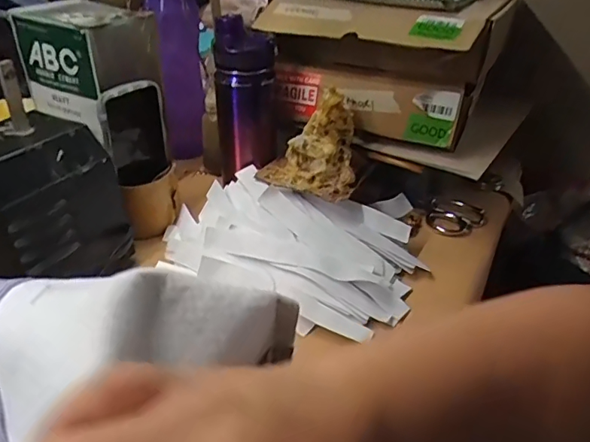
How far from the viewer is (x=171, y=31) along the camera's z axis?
0.717 metres

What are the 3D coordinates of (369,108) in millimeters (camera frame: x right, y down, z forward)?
(87, -132, 581)

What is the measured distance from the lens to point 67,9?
2.023ft

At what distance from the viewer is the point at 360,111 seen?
0.590 metres

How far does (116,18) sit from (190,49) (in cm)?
15.5

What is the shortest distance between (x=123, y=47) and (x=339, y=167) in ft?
0.953

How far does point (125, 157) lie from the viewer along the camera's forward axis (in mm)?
686

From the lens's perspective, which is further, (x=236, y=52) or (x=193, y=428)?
(x=236, y=52)

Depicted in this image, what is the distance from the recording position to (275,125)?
0.661 metres

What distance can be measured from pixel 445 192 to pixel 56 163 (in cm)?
46.7

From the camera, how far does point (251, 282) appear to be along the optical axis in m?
0.508

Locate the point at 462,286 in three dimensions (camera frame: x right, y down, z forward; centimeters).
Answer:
(17.7, 7.0, 52.4)

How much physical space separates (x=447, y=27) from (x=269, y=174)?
25.1 cm

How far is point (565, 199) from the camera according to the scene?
0.747 meters

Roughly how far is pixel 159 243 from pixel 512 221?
1.614 ft

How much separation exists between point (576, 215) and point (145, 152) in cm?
63.7

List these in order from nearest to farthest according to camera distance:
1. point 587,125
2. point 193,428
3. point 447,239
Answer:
1. point 193,428
2. point 447,239
3. point 587,125

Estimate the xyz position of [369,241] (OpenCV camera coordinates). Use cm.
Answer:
(8.3, 2.3, 55.1)

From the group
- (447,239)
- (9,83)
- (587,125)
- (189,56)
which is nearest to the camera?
(9,83)

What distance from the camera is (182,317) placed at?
219 millimetres

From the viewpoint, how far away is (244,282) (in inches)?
20.07

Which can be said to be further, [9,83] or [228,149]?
[228,149]

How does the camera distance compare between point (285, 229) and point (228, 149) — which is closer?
point (285, 229)
